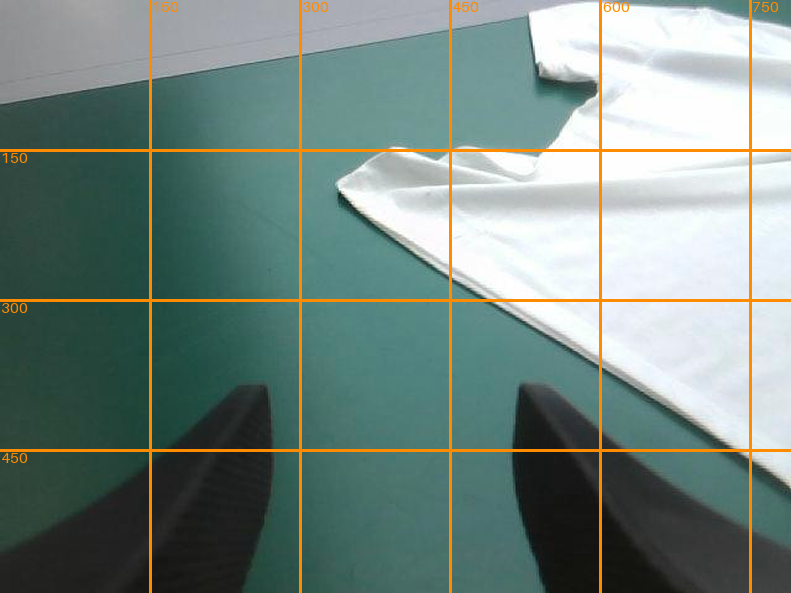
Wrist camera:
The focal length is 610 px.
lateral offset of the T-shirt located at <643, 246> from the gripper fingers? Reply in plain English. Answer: 19.6 centimeters right, roughly.
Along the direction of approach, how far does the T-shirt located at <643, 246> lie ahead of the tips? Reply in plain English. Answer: About 34.4 centimeters.
